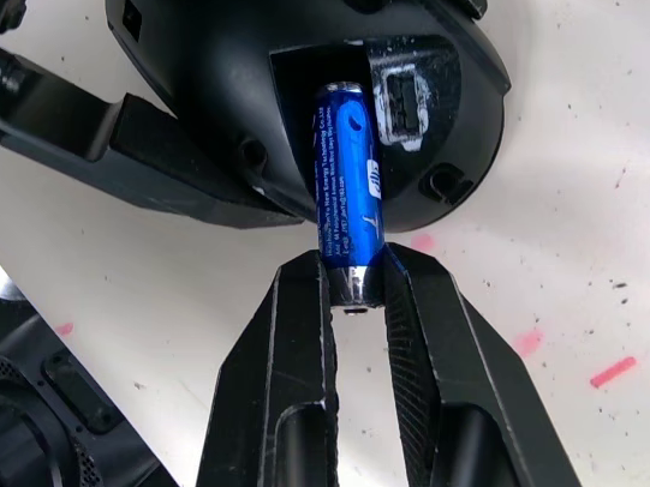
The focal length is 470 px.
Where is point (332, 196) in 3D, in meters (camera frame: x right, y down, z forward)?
(0.001, -0.010, 0.097)

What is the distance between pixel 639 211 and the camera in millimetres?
107

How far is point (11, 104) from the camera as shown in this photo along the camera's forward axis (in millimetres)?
84

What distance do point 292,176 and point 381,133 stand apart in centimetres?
2.1

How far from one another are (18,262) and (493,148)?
0.17m

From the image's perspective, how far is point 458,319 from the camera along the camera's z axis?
7.1cm

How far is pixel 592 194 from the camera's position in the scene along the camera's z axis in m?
0.11

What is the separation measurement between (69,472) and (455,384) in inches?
11.21

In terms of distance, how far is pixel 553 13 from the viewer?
0.10 m

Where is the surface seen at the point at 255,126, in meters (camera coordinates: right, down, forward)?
(-0.015, -0.025, 0.099)

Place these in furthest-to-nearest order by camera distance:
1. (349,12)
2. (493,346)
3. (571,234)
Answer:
1. (571,234)
2. (349,12)
3. (493,346)

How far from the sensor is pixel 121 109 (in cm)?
9.7

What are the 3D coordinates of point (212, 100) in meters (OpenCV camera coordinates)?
(-0.025, -0.031, 0.100)

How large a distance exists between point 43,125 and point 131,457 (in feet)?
0.86

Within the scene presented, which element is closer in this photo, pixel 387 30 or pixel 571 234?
pixel 387 30

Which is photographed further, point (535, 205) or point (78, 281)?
point (78, 281)

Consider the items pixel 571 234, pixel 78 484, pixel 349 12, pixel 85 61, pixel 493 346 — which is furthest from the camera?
pixel 78 484

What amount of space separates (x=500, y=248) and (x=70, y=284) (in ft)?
0.46

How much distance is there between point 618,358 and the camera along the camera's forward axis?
116mm

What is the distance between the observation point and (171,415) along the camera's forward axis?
0.16m

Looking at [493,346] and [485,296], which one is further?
[485,296]

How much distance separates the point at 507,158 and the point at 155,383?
132 mm

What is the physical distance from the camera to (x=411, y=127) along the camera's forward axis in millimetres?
99
